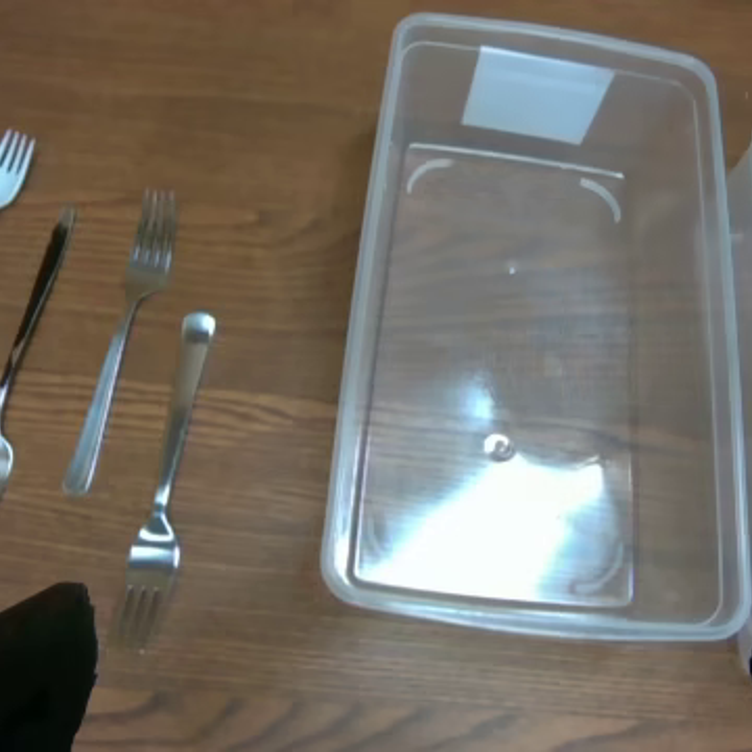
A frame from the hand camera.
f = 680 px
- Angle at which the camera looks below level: 70°
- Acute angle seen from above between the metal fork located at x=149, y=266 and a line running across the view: 83°
